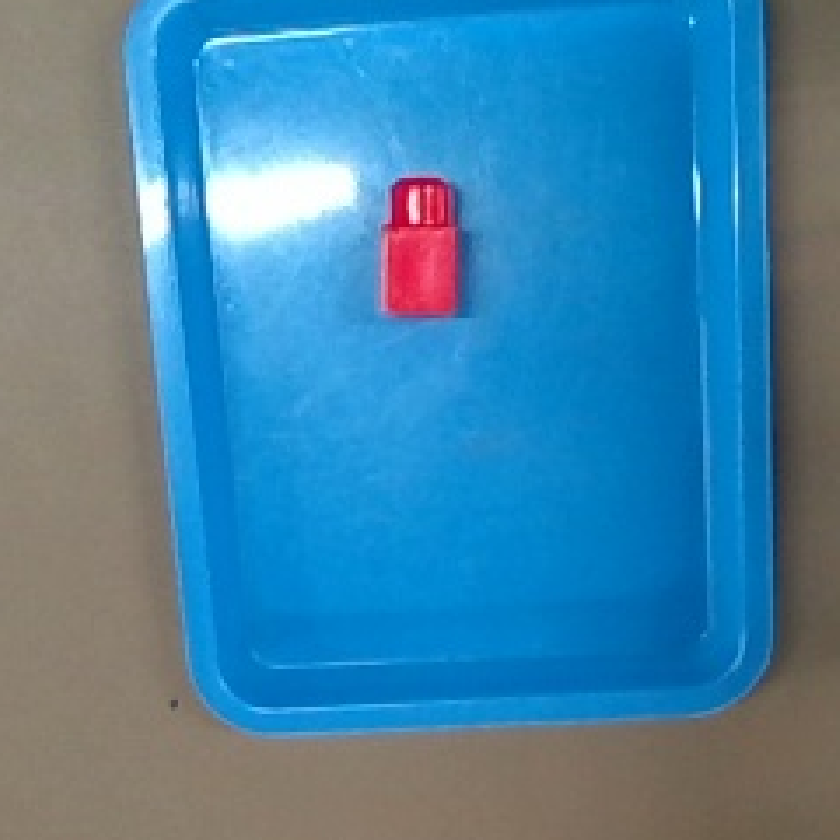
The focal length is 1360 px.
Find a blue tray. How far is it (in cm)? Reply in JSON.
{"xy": [488, 512], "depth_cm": 63.0}
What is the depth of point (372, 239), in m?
0.605
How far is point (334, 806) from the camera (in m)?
0.666
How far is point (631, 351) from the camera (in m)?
0.611
